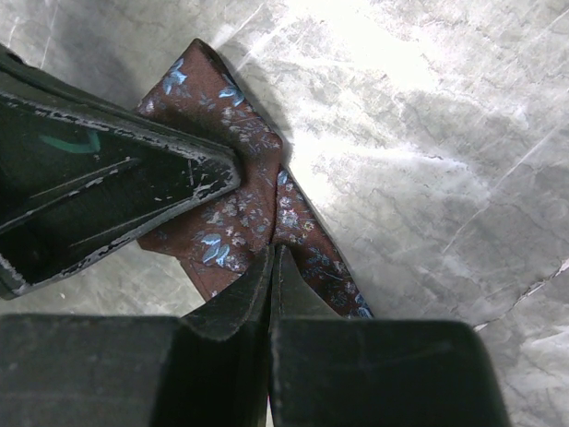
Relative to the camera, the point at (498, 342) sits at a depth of 13 centimeters.
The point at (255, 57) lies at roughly 14 centimeters from the camera.
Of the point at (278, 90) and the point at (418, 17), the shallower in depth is the point at (418, 17).
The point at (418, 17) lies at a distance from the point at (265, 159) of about 7 centimeters.
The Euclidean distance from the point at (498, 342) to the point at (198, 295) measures 13 centimeters.
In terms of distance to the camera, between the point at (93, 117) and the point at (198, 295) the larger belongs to the point at (198, 295).
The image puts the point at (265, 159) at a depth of 14 centimeters.
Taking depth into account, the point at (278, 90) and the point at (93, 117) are 6 centimeters apart.
